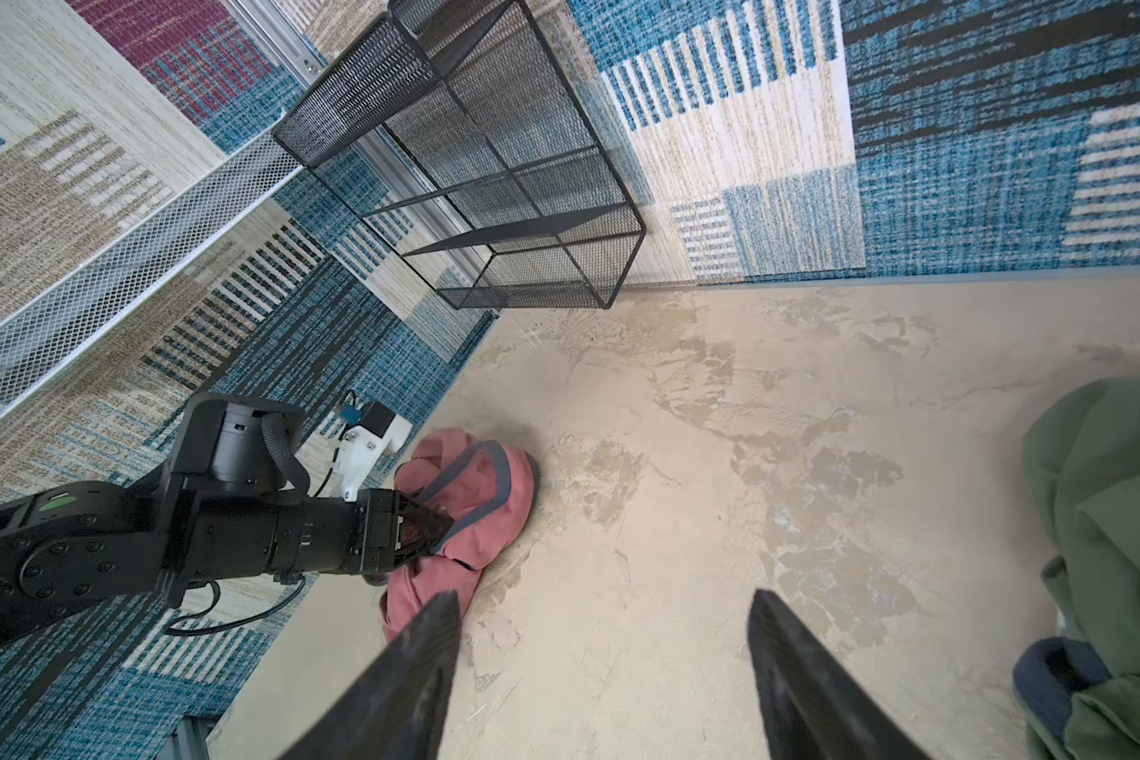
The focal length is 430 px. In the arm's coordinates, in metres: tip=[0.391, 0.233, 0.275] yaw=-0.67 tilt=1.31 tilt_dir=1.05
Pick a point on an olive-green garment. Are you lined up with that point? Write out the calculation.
Olive-green garment: at (1090, 451)
Where the gripper would land, going straight down: below the picture
Gap right in the picture ~ 0.185 m
Gap up in the picture ~ 0.098 m
Picture right, in the arm's axes = (cos(yaw), sin(yaw)) = (cos(-0.67), sin(-0.67)) = (0.784, -0.621)
Picture up, in the arm's axes = (-sin(yaw), cos(yaw)) = (0.621, 0.784)
Move = gap right * picture right + gap up * picture up = 0.185 * (0.784, -0.621) + 0.098 * (0.621, 0.784) = (0.206, -0.038) m
Target = tip + move = (0.391, 0.233) + (0.206, -0.038) = (0.597, 0.195) m
Distance to move = sqrt(0.206**2 + (-0.038)**2) = 0.209 m
Lined up (within 0.02 m)? 0.209 >= 0.02, so no
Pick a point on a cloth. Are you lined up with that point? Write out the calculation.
Cloth: at (472, 480)
Where the gripper would land, going straight down: below the picture
Gap right in the picture ~ -0.260 m
Gap up in the picture ~ 0.227 m
Picture right, in the arm's axes = (cos(yaw), sin(yaw)) = (cos(-0.67), sin(-0.67)) = (0.784, -0.621)
Picture up, in the arm's axes = (-sin(yaw), cos(yaw)) = (0.621, 0.784)
Move = gap right * picture right + gap up * picture up = -0.260 * (0.784, -0.621) + 0.227 * (0.621, 0.784) = (-0.063, 0.339) m
Target = tip + move = (0.391, 0.233) + (-0.063, 0.339) = (0.328, 0.572) m
Distance to move = sqrt((-0.063)**2 + 0.339**2) = 0.345 m
Lined up (within 0.02 m)? 0.345 >= 0.02, so no
